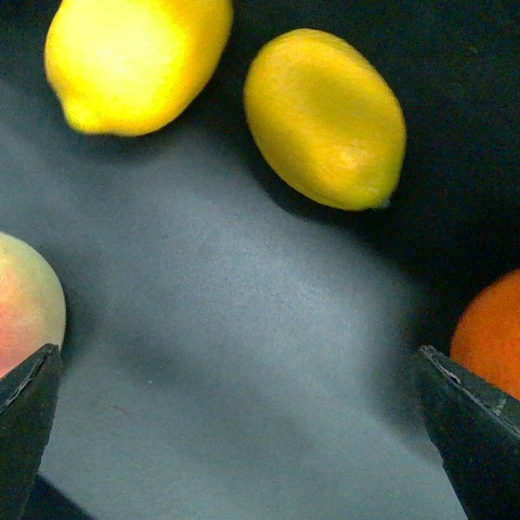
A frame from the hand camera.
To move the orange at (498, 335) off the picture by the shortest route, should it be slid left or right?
right
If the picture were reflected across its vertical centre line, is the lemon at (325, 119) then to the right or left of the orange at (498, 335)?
right
